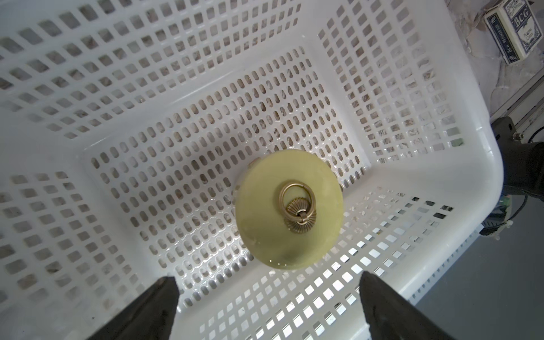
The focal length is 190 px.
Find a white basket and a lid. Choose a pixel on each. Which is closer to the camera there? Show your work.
White basket: pixel (150, 93), depth ≈ 16.8 cm
Lid: pixel (288, 236), depth ≈ 12.4 cm
Compare the depths: 12.4 < 16.8
Closer to the camera: lid
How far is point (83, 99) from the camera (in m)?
0.138
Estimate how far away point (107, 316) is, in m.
0.139
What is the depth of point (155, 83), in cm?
16.3
